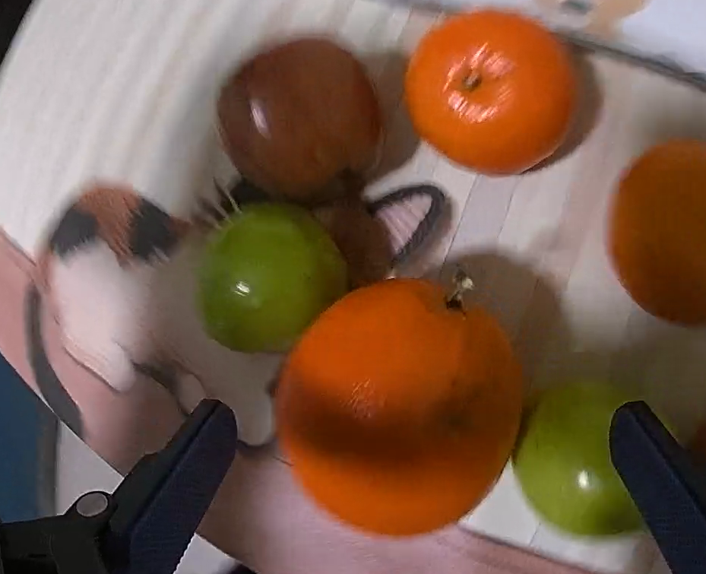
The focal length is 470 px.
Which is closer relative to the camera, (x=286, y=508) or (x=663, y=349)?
(x=663, y=349)

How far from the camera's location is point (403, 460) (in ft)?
0.38

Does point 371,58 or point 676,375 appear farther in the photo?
point 371,58

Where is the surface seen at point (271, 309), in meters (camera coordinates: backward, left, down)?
(-0.155, 0.027, 0.008)

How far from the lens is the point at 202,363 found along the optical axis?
8.17 inches

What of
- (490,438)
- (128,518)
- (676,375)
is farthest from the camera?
(676,375)

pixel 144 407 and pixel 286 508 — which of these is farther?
pixel 144 407

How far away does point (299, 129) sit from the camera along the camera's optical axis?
154mm

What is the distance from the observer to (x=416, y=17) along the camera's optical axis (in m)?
0.18

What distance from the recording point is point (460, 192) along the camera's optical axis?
6.76 inches

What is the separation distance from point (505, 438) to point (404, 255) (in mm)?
80

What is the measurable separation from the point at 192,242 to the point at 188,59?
103 millimetres

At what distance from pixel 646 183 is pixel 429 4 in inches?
5.01

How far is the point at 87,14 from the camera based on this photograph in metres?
0.27

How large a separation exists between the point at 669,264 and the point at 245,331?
136mm

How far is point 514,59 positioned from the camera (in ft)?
0.41

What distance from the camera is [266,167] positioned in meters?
0.16

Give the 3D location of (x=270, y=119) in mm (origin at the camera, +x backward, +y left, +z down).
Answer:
(-151, 29, -56)

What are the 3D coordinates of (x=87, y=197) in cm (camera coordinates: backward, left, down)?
(-24.4, 16.0, -5.1)

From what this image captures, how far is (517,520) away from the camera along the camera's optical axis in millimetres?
158

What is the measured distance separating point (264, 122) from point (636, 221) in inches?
4.84

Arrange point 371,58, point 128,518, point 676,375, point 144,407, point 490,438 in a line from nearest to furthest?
1. point 128,518
2. point 490,438
3. point 676,375
4. point 371,58
5. point 144,407

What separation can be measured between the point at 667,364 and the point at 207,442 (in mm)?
153
